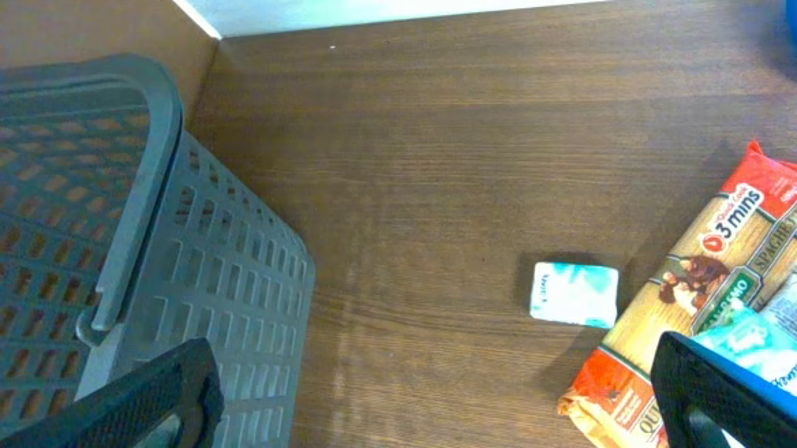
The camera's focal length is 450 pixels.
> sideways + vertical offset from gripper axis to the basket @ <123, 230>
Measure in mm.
Shift 165 mm to the left and 42 mm down.
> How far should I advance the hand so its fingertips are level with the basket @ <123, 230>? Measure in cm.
13 cm.
